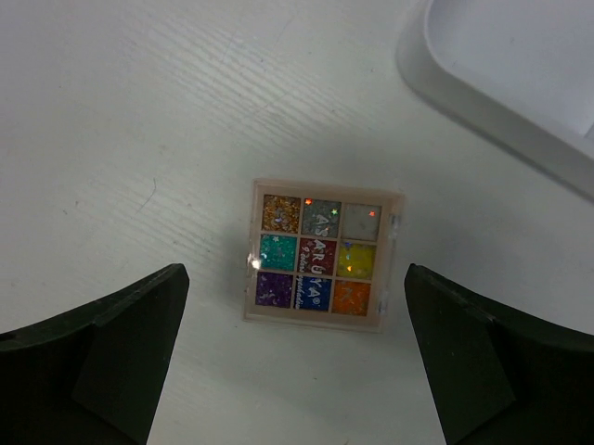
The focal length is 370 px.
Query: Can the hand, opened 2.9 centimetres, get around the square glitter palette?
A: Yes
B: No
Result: B
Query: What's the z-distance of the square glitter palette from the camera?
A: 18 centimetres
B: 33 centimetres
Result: A
